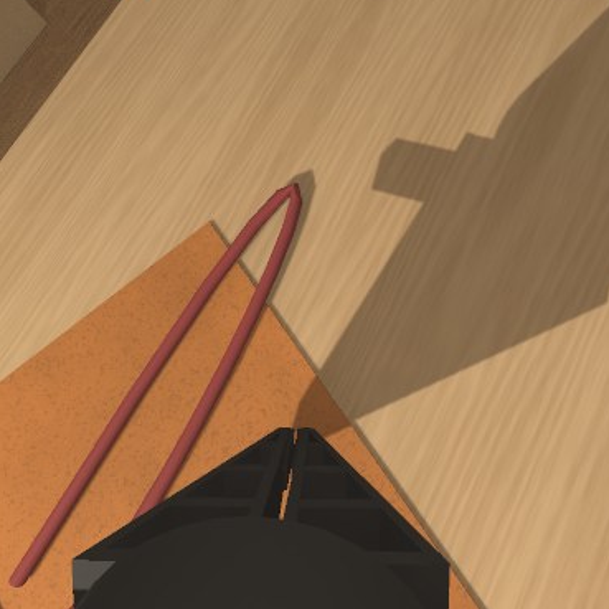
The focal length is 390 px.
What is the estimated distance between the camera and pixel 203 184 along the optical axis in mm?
172

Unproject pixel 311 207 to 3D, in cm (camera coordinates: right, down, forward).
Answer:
(0.3, -4.1, 15.6)

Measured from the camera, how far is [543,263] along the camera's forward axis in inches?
5.06

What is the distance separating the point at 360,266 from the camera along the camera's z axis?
0.145m

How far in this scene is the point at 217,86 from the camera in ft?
0.603

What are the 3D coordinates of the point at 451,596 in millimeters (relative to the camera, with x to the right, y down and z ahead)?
(43, 83, 115)

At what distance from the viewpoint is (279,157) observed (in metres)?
0.165

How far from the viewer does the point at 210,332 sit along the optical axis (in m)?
0.153

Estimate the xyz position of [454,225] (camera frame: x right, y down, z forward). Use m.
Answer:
(0.056, -0.030, 0.139)

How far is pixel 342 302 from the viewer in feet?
0.472

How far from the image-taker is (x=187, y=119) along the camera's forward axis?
0.602 ft

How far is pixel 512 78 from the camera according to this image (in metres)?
0.146
